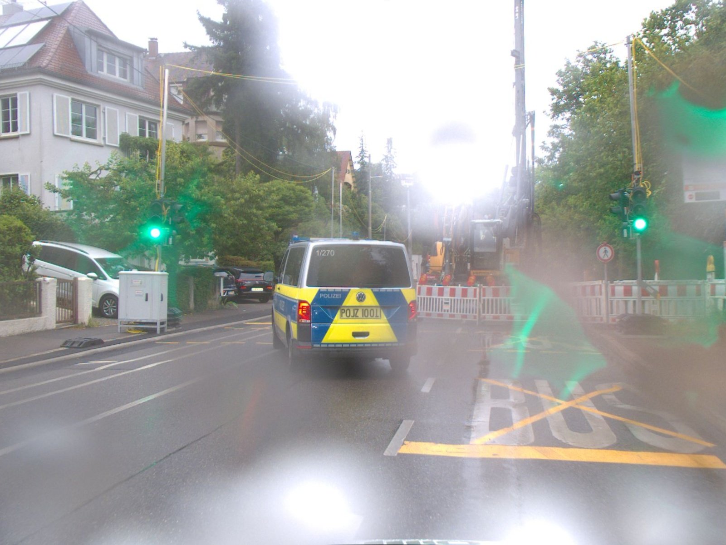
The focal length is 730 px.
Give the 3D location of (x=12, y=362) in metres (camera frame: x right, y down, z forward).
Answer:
(-5.64, 1.38, 11.99)

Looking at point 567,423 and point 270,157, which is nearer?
point 567,423

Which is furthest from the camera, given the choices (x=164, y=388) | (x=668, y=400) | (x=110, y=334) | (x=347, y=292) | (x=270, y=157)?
(x=270, y=157)

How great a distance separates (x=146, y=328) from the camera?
1714 cm

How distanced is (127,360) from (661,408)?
8444 mm

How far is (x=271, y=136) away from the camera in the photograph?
131ft

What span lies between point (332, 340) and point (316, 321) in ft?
1.12

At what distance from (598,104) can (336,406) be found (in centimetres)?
2297

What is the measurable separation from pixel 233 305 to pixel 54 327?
12734mm

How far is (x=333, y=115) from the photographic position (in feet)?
192

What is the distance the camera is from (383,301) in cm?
1020

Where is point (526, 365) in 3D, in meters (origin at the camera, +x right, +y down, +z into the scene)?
(2.67, 1.45, 11.88)

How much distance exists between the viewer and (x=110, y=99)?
3180 cm

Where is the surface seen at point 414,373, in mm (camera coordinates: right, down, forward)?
(731, 1367, 10377)

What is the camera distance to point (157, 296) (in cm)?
1674

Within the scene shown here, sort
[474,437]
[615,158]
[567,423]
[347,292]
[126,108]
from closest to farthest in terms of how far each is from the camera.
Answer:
1. [474,437]
2. [567,423]
3. [347,292]
4. [615,158]
5. [126,108]

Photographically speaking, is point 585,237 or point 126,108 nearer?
point 126,108

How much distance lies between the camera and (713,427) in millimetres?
7276

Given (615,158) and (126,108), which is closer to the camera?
(615,158)

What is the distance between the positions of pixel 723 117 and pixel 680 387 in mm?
11072

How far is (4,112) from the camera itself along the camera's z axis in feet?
98.0

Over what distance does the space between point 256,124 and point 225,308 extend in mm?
16149

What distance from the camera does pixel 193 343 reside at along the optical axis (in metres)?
15.3
